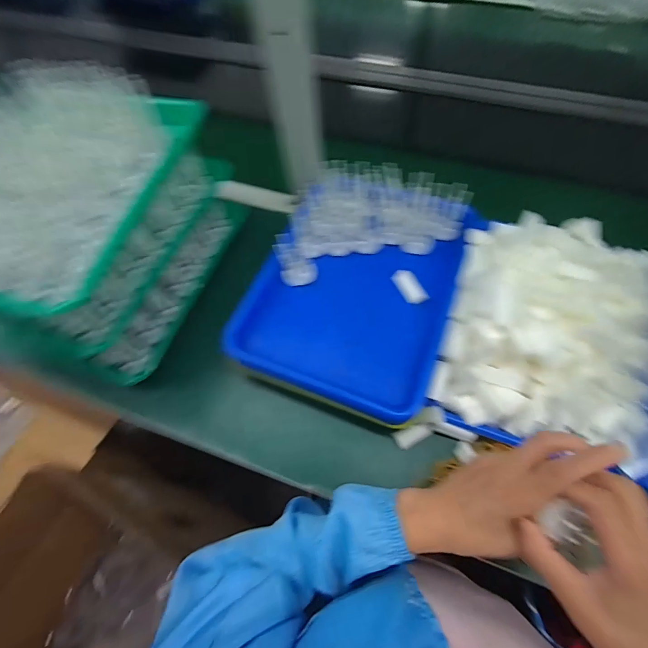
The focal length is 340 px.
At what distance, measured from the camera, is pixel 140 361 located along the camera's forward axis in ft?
1.54

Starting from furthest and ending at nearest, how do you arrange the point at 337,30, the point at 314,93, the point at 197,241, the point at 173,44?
the point at 337,30, the point at 173,44, the point at 197,241, the point at 314,93

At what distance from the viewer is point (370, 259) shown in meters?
0.49

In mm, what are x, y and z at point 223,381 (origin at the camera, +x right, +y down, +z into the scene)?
(-153, 90, 532)

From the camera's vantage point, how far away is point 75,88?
43.7 cm

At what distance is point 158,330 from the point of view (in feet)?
1.60

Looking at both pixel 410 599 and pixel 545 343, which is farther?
pixel 545 343

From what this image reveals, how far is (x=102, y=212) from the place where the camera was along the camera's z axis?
0.40 metres

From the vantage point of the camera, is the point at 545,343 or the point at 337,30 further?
the point at 337,30

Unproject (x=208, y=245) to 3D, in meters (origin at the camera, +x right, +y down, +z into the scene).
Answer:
(-0.182, -0.123, 0.558)

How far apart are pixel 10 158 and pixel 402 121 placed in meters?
1.35

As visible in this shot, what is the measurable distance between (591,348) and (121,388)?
22.50 inches

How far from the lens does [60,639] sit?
0.61 m

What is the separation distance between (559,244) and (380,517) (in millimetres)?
374

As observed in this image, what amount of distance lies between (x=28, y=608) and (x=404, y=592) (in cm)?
74.6

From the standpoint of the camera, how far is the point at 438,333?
0.40 meters

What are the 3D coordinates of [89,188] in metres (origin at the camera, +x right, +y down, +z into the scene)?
(-0.267, -0.154, 0.409)

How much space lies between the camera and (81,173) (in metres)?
0.42

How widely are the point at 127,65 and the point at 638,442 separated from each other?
137.4cm

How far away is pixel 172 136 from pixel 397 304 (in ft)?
1.18

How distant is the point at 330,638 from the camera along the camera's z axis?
0.753 ft

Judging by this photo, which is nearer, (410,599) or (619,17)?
(410,599)

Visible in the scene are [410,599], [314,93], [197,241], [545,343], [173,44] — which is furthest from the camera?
[173,44]
